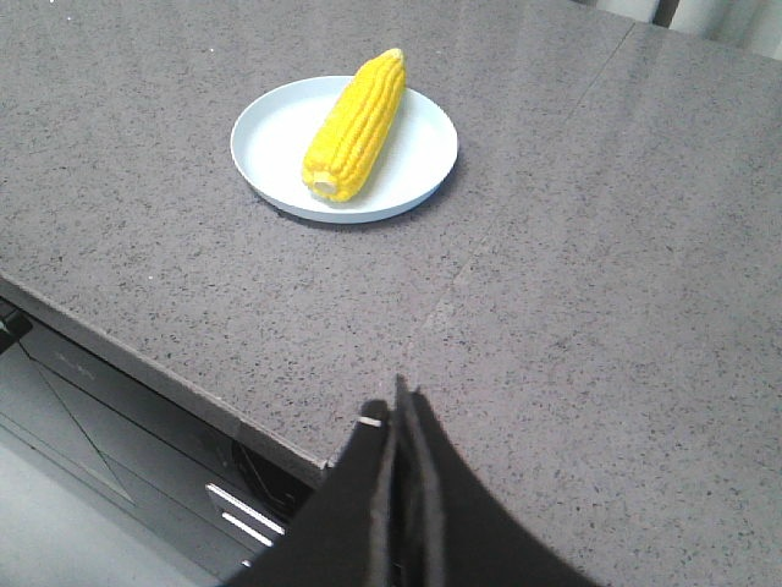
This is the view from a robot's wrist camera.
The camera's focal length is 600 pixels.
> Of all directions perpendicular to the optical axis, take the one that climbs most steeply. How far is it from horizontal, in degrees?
40°
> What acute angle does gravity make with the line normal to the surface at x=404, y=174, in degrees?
4°
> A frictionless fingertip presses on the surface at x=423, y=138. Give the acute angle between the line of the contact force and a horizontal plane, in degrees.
66°
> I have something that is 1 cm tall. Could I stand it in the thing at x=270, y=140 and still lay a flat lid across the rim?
yes
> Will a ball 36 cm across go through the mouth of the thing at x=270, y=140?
no
